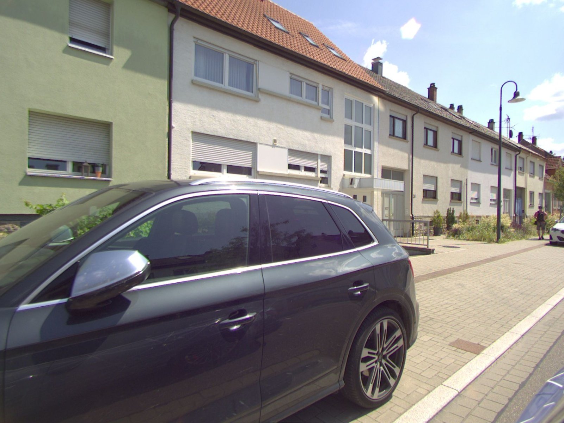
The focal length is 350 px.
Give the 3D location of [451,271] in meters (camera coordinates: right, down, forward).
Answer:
(3.93, 1.34, 8.21)

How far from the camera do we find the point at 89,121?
8.52 metres

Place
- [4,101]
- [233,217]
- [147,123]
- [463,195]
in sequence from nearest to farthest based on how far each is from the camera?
[233,217] < [4,101] < [147,123] < [463,195]

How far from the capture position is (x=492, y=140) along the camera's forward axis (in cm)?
2660

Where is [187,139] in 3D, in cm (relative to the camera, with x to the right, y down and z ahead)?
(-277, -202, 1011)

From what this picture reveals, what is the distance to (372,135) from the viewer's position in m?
16.5

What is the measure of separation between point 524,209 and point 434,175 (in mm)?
18501

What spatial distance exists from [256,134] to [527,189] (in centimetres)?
3188

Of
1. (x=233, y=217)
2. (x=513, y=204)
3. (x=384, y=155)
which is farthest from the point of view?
(x=513, y=204)

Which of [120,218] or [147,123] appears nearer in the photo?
[120,218]

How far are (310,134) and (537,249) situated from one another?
9.44 m

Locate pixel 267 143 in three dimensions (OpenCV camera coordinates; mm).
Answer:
(-504, -2270, 12080)

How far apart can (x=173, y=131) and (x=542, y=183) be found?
39.5 metres

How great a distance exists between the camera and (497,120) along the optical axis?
38451 mm

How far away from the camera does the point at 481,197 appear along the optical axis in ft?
83.6

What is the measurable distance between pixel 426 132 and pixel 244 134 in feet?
43.7

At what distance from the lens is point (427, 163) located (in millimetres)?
19840

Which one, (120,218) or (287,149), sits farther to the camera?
(287,149)

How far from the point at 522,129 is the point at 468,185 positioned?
34184 mm

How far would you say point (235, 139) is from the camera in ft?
37.1

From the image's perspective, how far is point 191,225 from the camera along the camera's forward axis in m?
1.89

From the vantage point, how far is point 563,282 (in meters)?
7.32

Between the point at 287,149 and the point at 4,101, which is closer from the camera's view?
the point at 4,101
